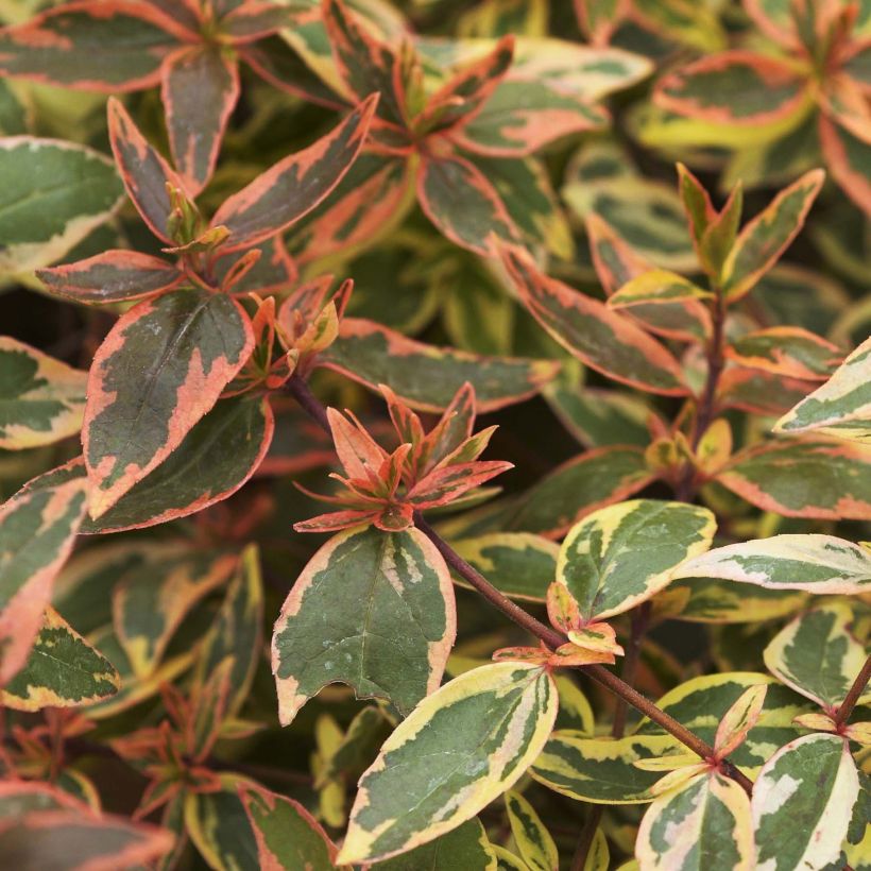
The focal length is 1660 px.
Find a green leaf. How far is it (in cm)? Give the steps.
Pixel: (431, 369)
Edges: (321, 354), (538, 388)
Size in the image = √((538 - 321)² + (388 - 354)²) = 220 px
Real size ≈ 2.8 cm
Distance = focal length × real size / size in the image = 1660 × 2.8 / 220 = 21.1 cm
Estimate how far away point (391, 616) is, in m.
0.179
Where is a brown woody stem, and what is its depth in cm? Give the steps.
Pixel: (527, 617)
Edges: (288, 388), (747, 792)
Size in the image = √((747 - 288)² + (792 - 388)²) = 611 px
Real size ≈ 6.6 cm
Distance = focal length × real size / size in the image = 1660 × 6.6 / 611 = 17.9 cm
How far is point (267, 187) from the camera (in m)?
0.197
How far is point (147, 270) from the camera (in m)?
0.190
